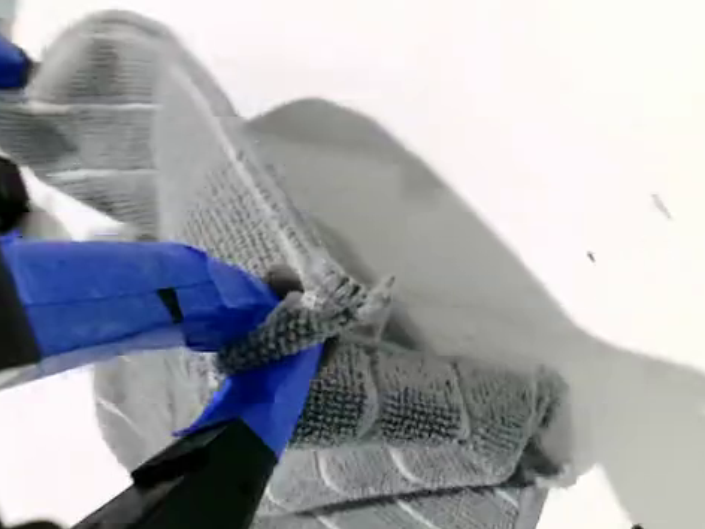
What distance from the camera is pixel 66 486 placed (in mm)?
457

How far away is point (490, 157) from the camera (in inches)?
8.13

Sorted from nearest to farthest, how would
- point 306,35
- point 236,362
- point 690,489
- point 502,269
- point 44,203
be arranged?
point 236,362
point 690,489
point 502,269
point 306,35
point 44,203

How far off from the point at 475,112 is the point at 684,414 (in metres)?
0.105

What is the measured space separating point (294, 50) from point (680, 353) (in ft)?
0.611

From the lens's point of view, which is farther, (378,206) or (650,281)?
(378,206)

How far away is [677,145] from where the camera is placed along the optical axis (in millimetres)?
166

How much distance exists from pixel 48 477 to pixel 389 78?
0.397m

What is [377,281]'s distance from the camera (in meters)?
0.243

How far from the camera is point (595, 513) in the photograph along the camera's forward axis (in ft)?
0.600

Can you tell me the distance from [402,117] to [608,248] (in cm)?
8.7

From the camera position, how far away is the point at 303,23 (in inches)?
10.66

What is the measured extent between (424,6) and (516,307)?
0.105m

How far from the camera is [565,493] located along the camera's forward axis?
0.620ft

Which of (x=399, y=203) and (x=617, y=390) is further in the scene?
(x=399, y=203)

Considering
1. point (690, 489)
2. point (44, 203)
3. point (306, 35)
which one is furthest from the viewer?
point (44, 203)

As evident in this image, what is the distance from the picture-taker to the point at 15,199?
488mm

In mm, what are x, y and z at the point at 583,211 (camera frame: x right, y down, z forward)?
(63, -15, 184)

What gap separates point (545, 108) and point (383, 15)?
0.078 metres

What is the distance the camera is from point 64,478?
46.0 centimetres

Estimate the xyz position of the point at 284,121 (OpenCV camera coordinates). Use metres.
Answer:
(-0.028, -0.060, 0.282)

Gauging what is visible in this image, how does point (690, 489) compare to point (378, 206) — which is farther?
point (378, 206)

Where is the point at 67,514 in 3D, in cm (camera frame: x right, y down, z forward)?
(-18.8, 16.6, 45.4)
